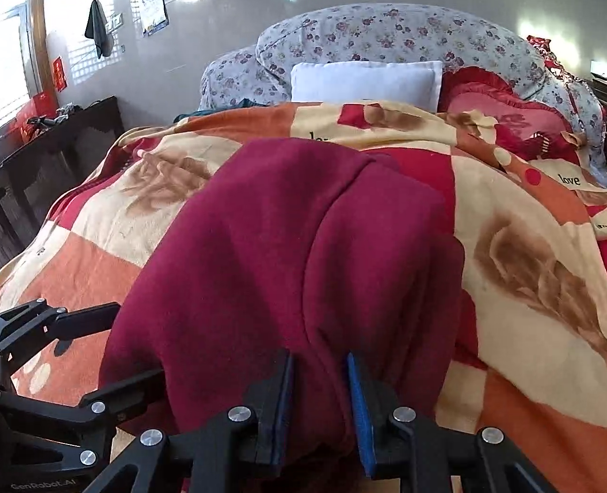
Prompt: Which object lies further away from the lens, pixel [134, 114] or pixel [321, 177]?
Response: Pixel [134, 114].

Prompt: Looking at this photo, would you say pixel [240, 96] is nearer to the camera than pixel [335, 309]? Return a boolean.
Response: false

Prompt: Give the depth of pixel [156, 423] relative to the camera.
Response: 123 millimetres.

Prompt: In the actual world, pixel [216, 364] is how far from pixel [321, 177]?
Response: approx 125 millimetres

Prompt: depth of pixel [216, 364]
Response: I'd estimate 117 millimetres.

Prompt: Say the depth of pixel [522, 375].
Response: Somewhere near 123 millimetres.

